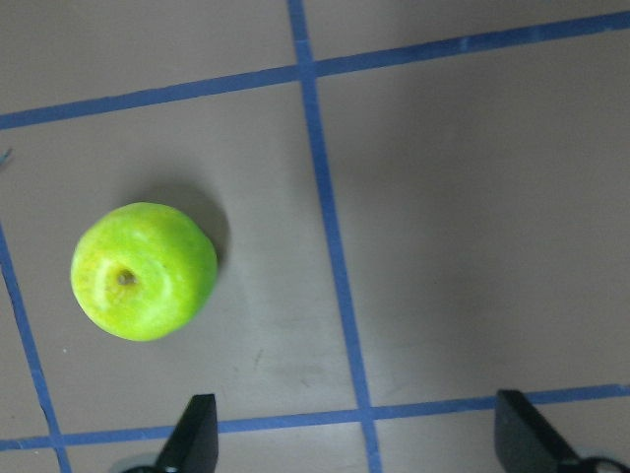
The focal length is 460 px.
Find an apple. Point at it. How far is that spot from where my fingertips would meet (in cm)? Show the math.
Where the fingertips would meet: at (353, 402), depth ~ 16.0 cm
Apple: at (143, 271), depth ~ 25.3 cm
Forward = object depth - fingertip depth = 25.3 - 16.0 = 9.3 cm
Right of the fingertips ~ -10.9 cm
Down from the fingertips ~ -3.9 cm
Straight-line distance = sqrt(forward**2 + right**2 + down**2) = sqrt(9.3**2 + (-10.9)**2 + (-3.9)**2) = 14.8 cm
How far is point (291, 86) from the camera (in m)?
0.287
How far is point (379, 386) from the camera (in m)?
0.323
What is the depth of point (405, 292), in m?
0.309
